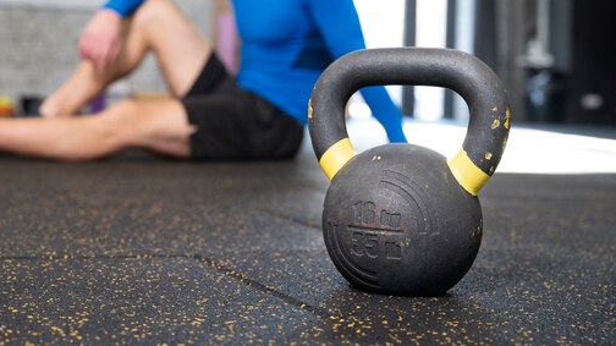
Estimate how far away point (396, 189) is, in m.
0.75
